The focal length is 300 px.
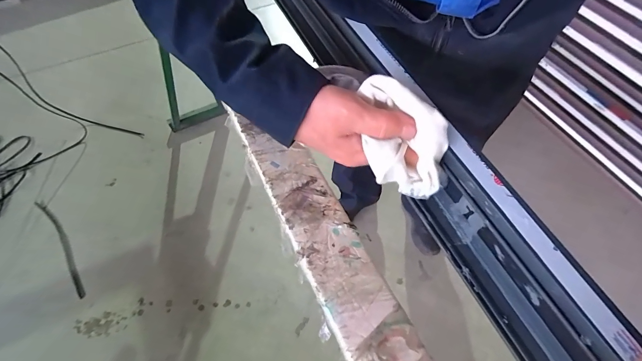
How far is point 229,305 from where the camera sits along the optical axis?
1024 millimetres

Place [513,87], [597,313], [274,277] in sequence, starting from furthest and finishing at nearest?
[274,277]
[513,87]
[597,313]

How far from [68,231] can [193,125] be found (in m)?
0.643

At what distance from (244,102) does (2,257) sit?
1.517 m

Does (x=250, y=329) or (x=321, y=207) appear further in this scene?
(x=250, y=329)

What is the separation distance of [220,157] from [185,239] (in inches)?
15.17

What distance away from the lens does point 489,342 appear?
3.255 feet

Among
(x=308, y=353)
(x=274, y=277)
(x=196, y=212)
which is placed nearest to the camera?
(x=308, y=353)

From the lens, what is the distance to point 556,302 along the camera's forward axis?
0.212 meters

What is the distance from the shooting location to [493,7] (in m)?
0.260

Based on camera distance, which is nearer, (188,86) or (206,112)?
(188,86)

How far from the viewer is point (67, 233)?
3.817 feet

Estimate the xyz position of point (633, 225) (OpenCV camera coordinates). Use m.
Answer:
(1.303, 0.187, 1.248)

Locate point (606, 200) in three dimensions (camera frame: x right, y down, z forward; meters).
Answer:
(1.282, 0.088, 1.340)

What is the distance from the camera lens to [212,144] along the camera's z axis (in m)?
1.358

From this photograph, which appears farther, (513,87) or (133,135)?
(133,135)

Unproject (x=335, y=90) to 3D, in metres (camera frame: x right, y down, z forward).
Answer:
(0.012, -0.075, 0.247)

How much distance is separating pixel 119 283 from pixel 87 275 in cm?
11.6

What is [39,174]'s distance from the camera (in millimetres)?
1298

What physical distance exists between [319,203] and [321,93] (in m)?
0.117

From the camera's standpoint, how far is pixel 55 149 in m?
1.381

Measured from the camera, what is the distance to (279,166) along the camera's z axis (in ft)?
1.108

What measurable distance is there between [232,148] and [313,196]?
1.101 meters
